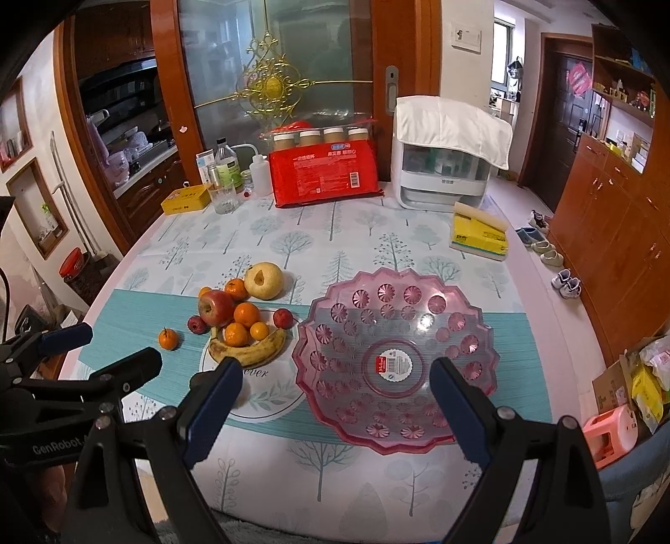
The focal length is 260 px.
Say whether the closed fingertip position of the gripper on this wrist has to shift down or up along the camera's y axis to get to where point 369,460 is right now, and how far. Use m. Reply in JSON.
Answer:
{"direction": "down", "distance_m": 0.189}

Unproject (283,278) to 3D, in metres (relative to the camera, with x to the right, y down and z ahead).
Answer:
(-0.095, -0.017, 0.456)

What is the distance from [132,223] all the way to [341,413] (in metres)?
1.694

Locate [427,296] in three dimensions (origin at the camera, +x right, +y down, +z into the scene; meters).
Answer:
(0.148, 0.014, 0.394)

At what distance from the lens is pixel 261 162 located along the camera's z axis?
67.2 centimetres

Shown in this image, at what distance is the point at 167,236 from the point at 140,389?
1.593 feet

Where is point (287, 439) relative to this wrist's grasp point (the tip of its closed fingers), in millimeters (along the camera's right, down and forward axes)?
(-67, 170, 174)

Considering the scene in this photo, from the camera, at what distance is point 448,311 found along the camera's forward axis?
0.375 m

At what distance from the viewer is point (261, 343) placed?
376mm

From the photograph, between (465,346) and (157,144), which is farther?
(157,144)

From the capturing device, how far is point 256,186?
0.723 m

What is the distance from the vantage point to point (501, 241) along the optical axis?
18.81 inches

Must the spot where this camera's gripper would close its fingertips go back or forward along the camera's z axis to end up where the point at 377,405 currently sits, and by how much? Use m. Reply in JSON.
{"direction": "forward", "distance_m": 0.191}

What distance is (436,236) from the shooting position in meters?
0.570

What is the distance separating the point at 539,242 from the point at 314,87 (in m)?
2.051

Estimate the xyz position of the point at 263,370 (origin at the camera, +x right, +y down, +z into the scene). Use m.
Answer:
(-0.113, 0.129, 0.373)

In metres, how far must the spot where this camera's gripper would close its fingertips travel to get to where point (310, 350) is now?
0.212

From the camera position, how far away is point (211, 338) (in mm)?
396

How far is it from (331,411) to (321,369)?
0.065m

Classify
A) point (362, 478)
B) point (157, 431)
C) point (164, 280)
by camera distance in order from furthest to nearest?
point (164, 280), point (362, 478), point (157, 431)

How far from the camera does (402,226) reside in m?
0.596

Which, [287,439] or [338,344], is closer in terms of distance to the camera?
[287,439]

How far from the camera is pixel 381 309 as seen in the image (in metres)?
0.407

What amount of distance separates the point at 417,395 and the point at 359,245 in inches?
13.54

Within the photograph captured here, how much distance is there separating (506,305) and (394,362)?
0.873 feet

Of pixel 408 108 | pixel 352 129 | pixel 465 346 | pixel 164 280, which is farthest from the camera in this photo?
pixel 352 129

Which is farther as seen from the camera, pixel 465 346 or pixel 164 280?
pixel 164 280
